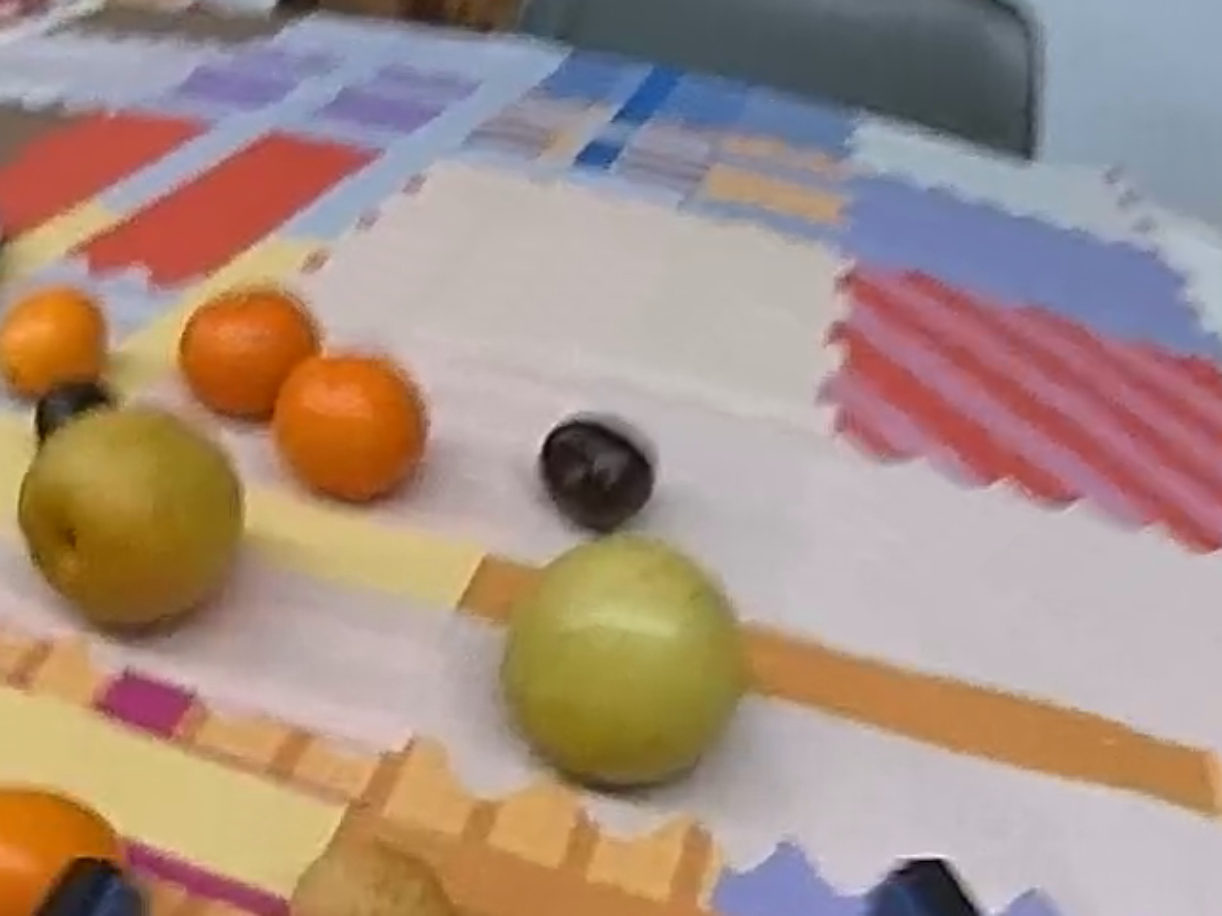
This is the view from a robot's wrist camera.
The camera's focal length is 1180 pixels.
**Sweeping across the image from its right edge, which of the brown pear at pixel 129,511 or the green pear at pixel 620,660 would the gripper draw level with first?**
The green pear.

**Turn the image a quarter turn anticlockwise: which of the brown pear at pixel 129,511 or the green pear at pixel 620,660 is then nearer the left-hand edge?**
The brown pear.

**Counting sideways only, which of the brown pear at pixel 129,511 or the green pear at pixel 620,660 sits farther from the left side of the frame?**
The green pear.

